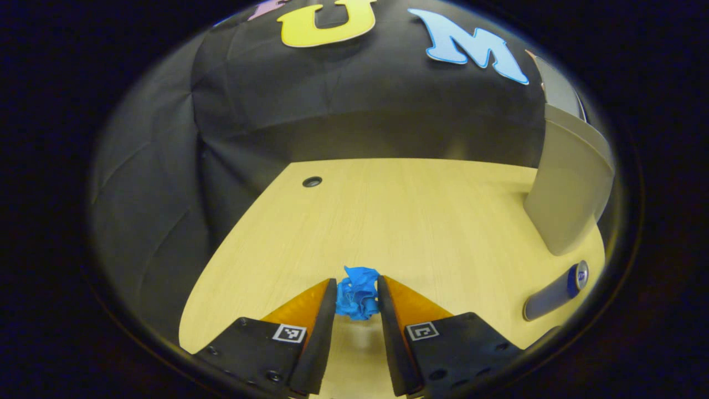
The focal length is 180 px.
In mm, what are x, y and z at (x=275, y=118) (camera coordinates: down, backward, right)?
(-314, -474, -255)

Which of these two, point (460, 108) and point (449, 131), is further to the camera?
point (449, 131)

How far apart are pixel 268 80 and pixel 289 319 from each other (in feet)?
2.027

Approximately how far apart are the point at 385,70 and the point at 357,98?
0.125 m

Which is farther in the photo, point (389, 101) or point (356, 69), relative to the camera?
point (389, 101)

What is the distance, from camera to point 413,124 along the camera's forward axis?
45.1 centimetres

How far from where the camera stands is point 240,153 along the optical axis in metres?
0.567

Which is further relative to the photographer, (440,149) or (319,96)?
(440,149)

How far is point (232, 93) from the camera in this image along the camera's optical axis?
38.0 centimetres

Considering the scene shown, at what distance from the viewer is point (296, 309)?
0.081 metres

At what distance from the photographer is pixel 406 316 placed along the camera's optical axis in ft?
0.236

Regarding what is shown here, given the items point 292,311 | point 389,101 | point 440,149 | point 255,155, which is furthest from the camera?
point 255,155

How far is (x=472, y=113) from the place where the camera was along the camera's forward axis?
0.368 m

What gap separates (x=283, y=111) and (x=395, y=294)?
0.588 metres

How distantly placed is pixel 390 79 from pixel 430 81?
0.352 ft

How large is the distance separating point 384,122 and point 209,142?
24.64 inches

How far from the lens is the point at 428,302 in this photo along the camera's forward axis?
0.267ft

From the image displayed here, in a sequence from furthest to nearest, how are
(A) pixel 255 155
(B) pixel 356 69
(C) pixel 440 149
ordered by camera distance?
(A) pixel 255 155
(C) pixel 440 149
(B) pixel 356 69

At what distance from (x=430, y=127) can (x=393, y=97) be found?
0.479ft

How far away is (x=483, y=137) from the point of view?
16.42 inches

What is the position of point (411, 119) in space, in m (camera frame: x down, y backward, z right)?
(-0.274, -0.441, 0.165)

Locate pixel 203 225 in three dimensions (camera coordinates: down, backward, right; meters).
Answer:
(0.107, -0.542, -0.635)

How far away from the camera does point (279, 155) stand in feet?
1.890
